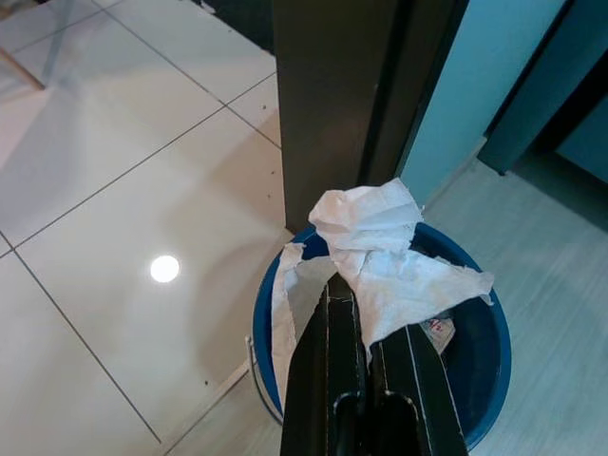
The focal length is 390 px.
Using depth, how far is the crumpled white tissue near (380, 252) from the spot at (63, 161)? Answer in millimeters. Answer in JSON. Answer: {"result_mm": 998}
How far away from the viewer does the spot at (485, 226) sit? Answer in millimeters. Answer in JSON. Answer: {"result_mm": 855}
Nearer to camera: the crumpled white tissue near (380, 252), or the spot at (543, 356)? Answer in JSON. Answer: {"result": "crumpled white tissue near (380, 252)"}
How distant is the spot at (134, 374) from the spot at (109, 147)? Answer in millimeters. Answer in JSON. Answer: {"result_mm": 521}
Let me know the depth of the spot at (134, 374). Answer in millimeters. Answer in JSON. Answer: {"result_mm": 692}
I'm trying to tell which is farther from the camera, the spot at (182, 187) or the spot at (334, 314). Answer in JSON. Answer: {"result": "spot at (182, 187)"}
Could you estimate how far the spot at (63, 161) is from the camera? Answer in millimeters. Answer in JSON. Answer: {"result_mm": 889}
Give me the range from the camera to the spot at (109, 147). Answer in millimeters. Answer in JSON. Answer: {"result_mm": 909}
